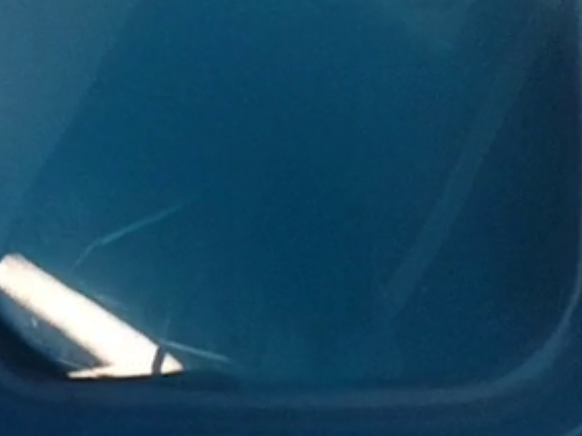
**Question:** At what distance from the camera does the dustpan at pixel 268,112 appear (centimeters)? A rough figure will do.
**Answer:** 11 cm

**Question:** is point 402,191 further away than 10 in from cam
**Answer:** no

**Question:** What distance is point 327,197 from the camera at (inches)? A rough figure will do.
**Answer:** 4 in

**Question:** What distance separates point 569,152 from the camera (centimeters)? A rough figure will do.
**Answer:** 11 cm

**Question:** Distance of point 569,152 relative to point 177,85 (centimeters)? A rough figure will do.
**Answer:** 7 cm

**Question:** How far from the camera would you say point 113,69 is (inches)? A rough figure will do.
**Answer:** 4 in

